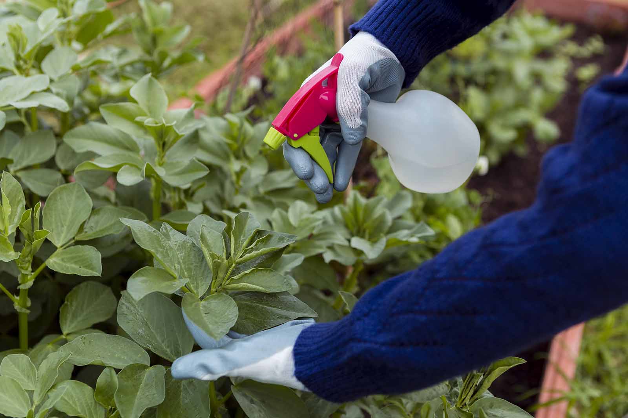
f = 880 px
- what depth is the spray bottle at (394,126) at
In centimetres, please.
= 91
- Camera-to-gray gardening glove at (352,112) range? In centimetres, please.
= 87
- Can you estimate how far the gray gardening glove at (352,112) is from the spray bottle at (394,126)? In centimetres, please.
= 7
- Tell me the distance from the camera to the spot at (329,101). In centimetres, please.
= 88
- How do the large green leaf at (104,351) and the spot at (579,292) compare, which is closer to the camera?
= spot at (579,292)
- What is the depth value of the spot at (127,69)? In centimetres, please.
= 120
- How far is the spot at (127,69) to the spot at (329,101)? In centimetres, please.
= 42
